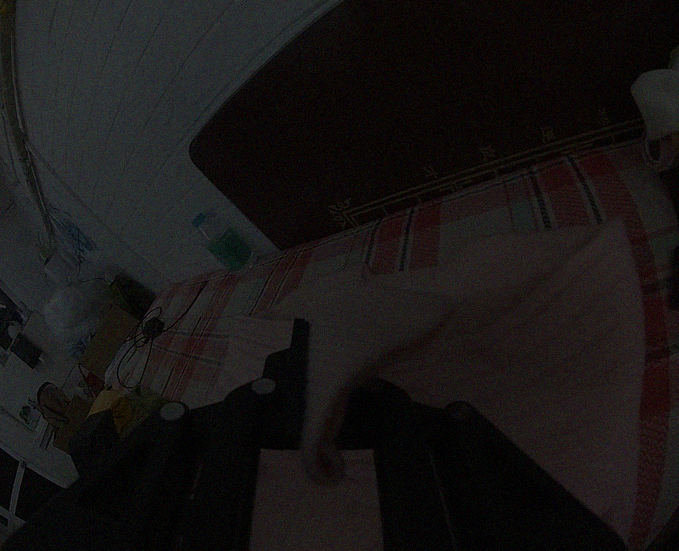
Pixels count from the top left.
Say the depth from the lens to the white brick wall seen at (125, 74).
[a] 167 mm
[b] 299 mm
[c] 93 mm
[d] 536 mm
b

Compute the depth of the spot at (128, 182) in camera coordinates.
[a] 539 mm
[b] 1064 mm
a

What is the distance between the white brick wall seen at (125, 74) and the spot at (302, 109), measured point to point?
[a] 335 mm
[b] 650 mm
a

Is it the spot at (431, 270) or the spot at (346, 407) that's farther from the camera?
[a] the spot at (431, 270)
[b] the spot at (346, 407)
a

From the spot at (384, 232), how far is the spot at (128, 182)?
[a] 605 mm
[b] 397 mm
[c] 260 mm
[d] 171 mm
a

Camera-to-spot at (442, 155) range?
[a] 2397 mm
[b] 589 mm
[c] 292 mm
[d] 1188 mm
c

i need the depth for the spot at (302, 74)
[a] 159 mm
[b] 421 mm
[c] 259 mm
c

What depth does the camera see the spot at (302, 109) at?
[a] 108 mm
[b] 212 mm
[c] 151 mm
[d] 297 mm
d

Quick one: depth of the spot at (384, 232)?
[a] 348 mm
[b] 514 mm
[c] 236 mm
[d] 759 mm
a

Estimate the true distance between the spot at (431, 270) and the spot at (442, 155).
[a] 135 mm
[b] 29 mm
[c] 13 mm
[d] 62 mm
a

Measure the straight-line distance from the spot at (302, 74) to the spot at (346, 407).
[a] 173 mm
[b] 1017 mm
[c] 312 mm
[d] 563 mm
c

